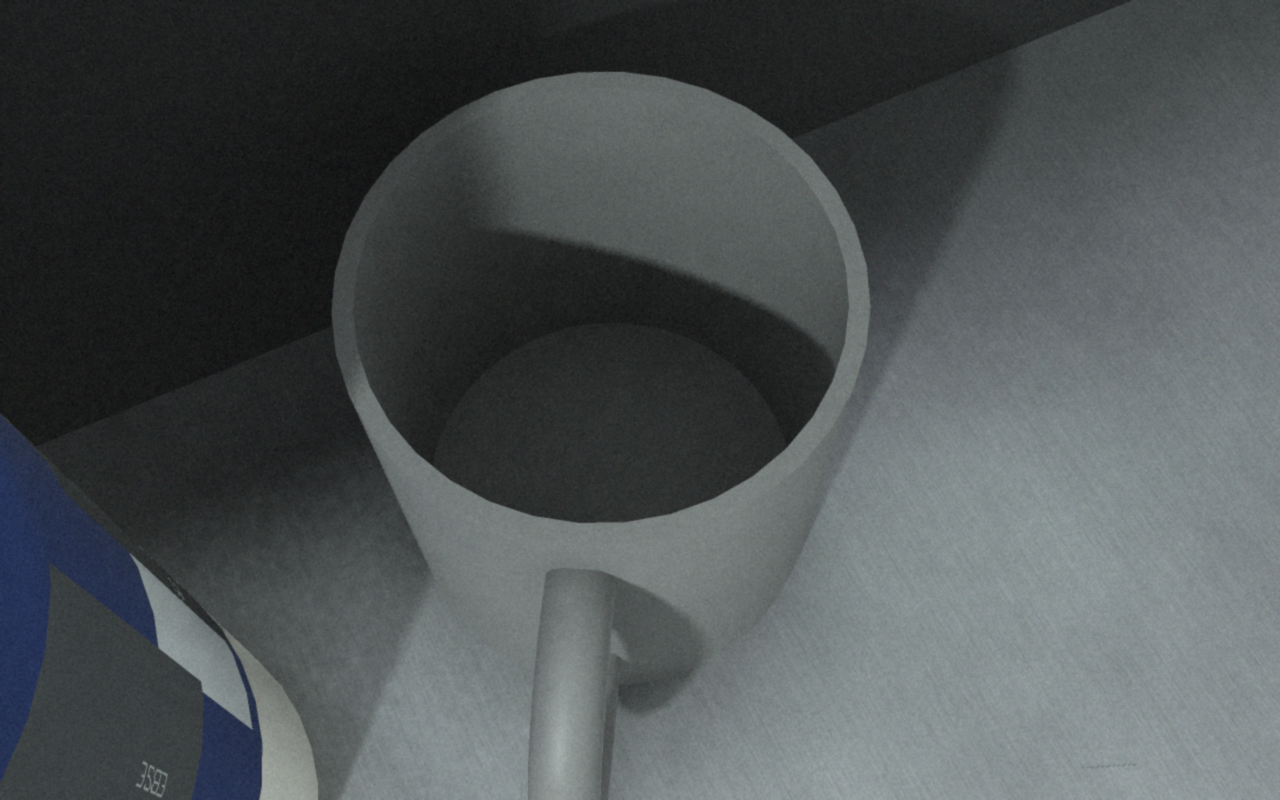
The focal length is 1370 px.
Question: what depth is the surface at (1068, 219) at
Report lengths in inches. Roughly is fine.
Answer: Around 12in.

Question: Measure the surface at (453, 231) to the mug at (602, 378), straight line. Report lengths in inches. Roughly is fine.
Answer: Around 2in.

Question: i need the depth for the surface at (846, 182)
Report lengths in inches. Roughly is fine.
Answer: Around 12in.

Question: Along the viewing direction, how far away is the mug at (602, 378), in inches? Roughly is fine.
Answer: Around 11in.

Question: Compute the depth of the surface at (989, 0) in camera coordinates. Report lengths in inches. Roughly is fine.
Answer: Around 11in.

Question: the surface at (577, 300) vs the surface at (279, 714), which is further away
Answer: The surface at (577, 300).

Question: i need the depth for the surface at (453, 231)
Report lengths in inches. Roughly is fine.
Answer: Around 9in.

Question: Now find how far the surface at (293, 328) is from the surface at (846, 182). Report lengths in inches. Roughly is fine.
Answer: Around 5in.

